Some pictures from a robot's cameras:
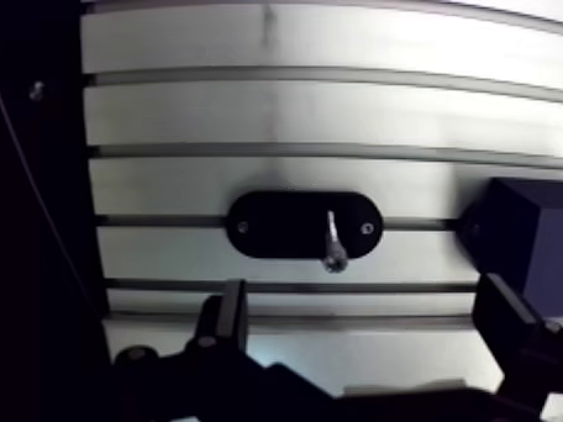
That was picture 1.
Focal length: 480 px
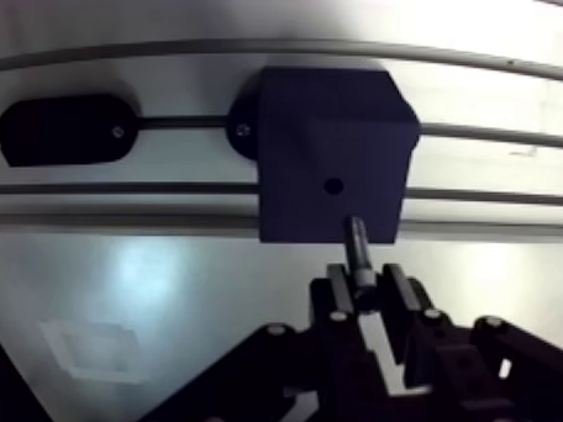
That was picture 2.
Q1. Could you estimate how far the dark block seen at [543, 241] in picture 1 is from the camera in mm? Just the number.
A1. 250

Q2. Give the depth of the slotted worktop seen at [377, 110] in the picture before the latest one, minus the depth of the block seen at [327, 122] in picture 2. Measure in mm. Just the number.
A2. 81

